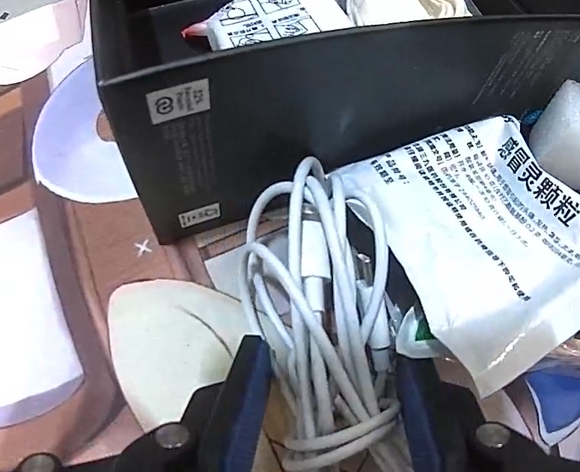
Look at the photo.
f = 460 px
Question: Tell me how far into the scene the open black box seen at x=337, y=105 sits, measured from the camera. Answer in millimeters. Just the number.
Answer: 111

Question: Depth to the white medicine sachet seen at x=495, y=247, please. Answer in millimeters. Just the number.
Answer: 112

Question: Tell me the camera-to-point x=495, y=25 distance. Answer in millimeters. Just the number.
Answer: 100

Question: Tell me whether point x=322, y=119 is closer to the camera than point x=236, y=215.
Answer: yes

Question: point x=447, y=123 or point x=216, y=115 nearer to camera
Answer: point x=216, y=115

